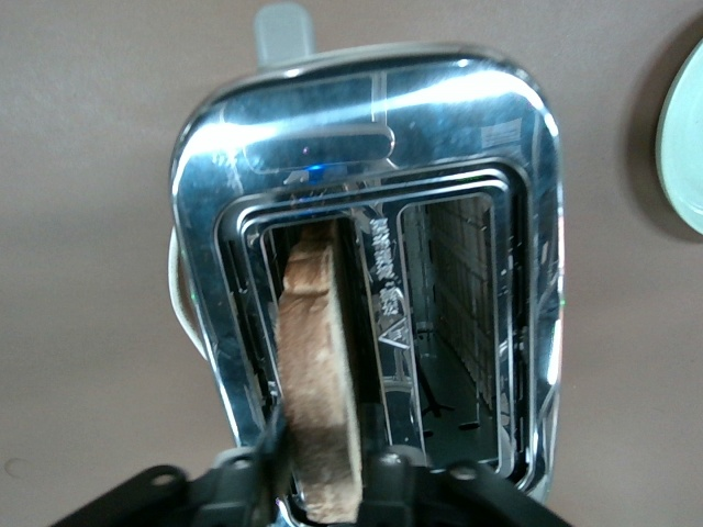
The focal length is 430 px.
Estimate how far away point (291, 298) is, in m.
0.15
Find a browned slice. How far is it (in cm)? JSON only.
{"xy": [311, 339], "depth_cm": 13.4}
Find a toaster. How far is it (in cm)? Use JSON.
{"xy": [419, 145], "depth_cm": 15.0}
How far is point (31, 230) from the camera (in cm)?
32.3
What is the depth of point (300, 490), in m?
0.14
